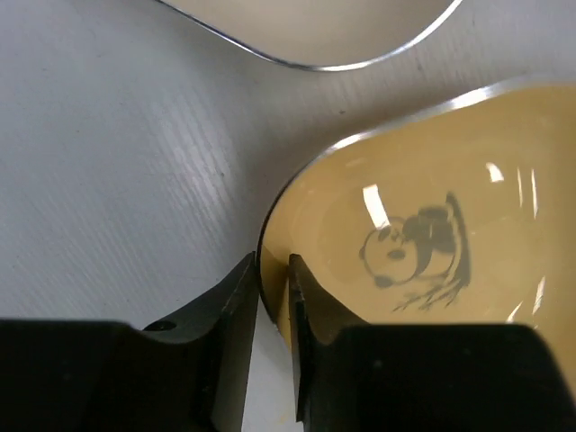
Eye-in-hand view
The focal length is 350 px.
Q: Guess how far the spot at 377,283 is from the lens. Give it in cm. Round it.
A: 16
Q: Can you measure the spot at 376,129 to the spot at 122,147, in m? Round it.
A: 0.10
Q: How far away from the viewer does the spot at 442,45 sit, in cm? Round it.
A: 13
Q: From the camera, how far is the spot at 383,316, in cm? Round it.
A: 17
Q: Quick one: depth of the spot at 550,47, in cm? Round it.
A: 13
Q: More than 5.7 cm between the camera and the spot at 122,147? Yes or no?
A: Yes
